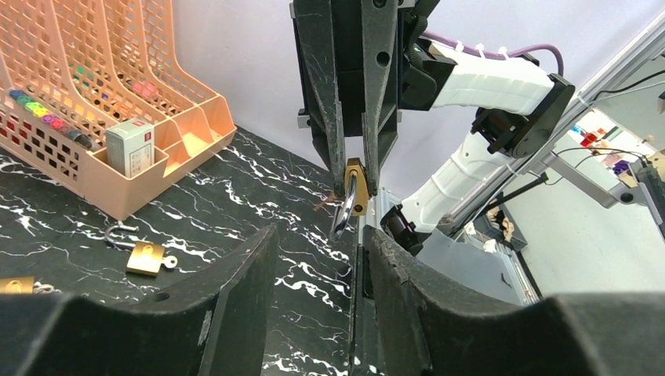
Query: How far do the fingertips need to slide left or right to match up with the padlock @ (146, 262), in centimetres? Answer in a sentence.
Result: Laterally, the padlock @ (146, 262) lies away from the gripper tips by 24.4 cm to the left.
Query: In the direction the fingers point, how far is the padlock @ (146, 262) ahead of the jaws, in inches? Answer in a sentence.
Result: Along the gripper's pointing direction, the padlock @ (146, 262) lies ahead of the fingertips by 5.4 in.
